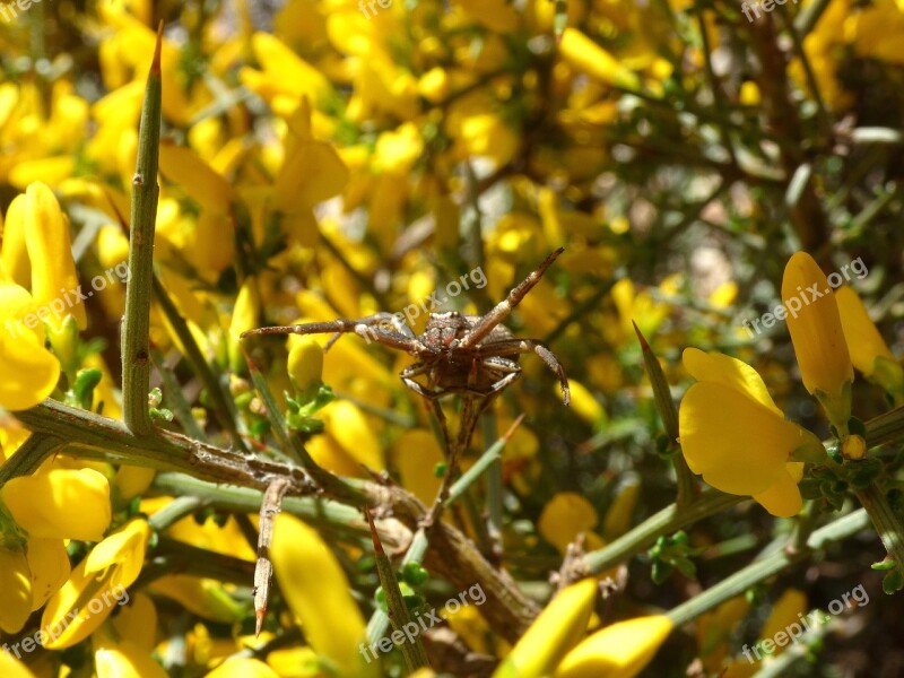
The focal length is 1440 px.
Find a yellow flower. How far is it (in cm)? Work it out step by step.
Location: (818, 336)
Endpoints: (796, 252), (843, 433)
Size in the image = √((843 - 796)² + (433 - 252)²) = 187 px
Real size ≈ 1.2 cm
Distance = focal length × real size / size in the image = 1440 × 1.2 / 187 = 9.2 cm
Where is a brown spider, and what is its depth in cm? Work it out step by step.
Location: (450, 345)
Endpoints: (242, 336), (552, 351)
Size in the image = √((552 - 242)² + (351 - 336)²) = 310 px
Real size ≈ 1.9 cm
Distance = focal length × real size / size in the image = 1440 × 1.9 / 310 = 8.8 cm
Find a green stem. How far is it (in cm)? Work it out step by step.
Location: (142, 260)
Endpoints: (132, 429), (159, 36)
Size in the image = √((159 - 132)² + (429 - 36)²) = 394 px
Real size ≈ 2.2 cm
Distance = focal length × real size / size in the image = 1440 × 2.2 / 394 = 8.0 cm
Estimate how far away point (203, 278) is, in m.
0.123
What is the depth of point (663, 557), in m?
0.103
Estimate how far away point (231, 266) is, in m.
0.122
